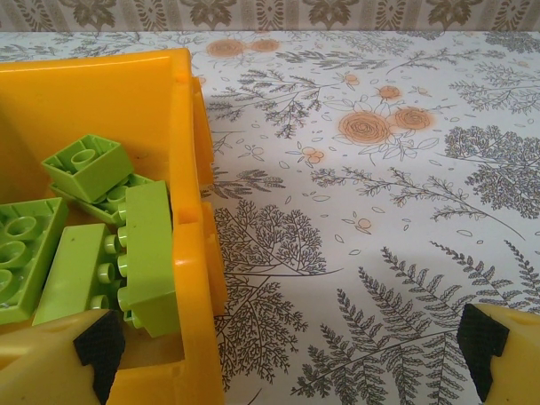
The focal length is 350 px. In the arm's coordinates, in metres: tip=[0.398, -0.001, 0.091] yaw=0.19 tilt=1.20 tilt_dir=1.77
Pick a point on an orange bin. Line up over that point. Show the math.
Orange bin: pixel (138, 100)
Going straight down, the gripper lands at: (292, 395)
Offset right in the picture: about -0.085 m
Offset up in the picture: about 0.136 m
Picture right, in the arm's axes = (cos(yaw), sin(yaw)) = (cos(0.19), sin(0.19)) = (0.982, 0.189)
Picture up, in the arm's axes = (-sin(yaw), cos(yaw)) = (-0.189, 0.982)
Move = offset right * picture right + offset up * picture up = -0.085 * (0.982, 0.189) + 0.136 * (-0.189, 0.982) = (-0.109, 0.117) m
Goal = tip + move = (0.398, -0.001) + (-0.109, 0.117) = (0.289, 0.116) m
Length of the move = sqrt((-0.109)^2 + 0.117^2) = 0.160 m
Lined up before moving (within 0.02 m)? 0.160 >= 0.02, so no
